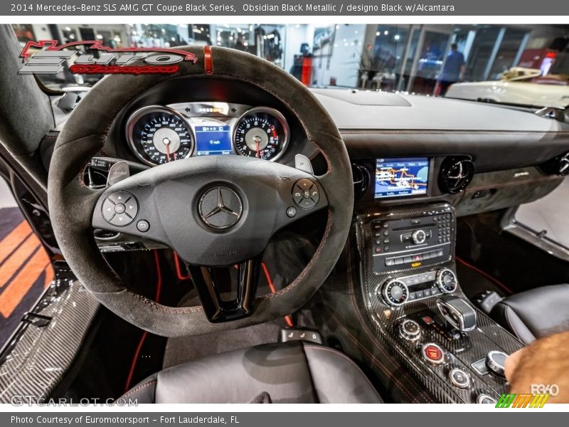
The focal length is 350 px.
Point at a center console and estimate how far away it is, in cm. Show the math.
Location: (429, 304)
Opposite edges: (378, 208), (481, 402)
Size in the image = sqrt((481 - 378)**2 + (402 - 208)**2) = 220 px
True size ~ 41.1 cm
Distance = focal length * true size / size in the image = 350 * 41.1 / 220 = 65.4 cm
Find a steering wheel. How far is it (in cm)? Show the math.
Location: (199, 204)
Opposite edges: (50, 206), (353, 200)
Size in the image = sqrt((353 - 50)**2 + (206 - 200)**2) = 303 px
True size ~ 35.3 cm
Distance = focal length * true size / size in the image = 350 * 35.3 / 303 = 40.8 cm
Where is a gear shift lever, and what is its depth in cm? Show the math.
Location: (457, 313)
Opposite edges: (439, 298), (474, 327)
Size in the image = sqrt((474 - 439)**2 + (327 - 298)**2) = 45 px
True size ~ 8.1 cm
Distance = focal length * true size / size in the image = 350 * 8.1 / 45 = 63.0 cm
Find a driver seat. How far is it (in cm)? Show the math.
Location: (260, 377)
Opposite edges: (121, 396), (363, 373)
Size in the image = sqrt((363 - 121)**2 + (396 - 373)**2) = 243 px
True size ~ 36.4 cm
Distance = focal length * true size / size in the image = 350 * 36.4 / 243 = 52.4 cm
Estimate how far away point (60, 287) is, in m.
0.69
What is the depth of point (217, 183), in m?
0.41
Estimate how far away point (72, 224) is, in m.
0.38
